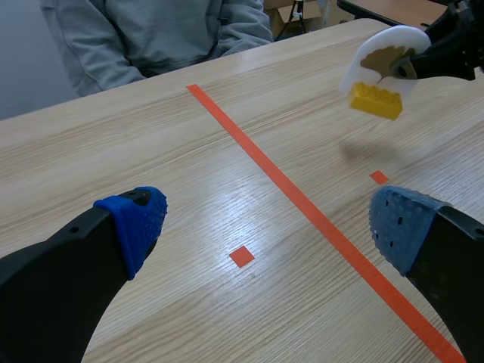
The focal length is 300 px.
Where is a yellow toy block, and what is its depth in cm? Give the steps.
Position in the image: (373, 100)
Opposite edges: (349, 92), (401, 108)
Apparent span = √((401 − 349)² + (108 − 92)²) = 54 px
Real span ≈ 6.8 cm
Depth = focal length × real span / apparent span = 300 × 6.8 / 54 = 37.8 cm
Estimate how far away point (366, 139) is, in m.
0.444
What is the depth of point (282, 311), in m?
0.280
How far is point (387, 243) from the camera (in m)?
0.105
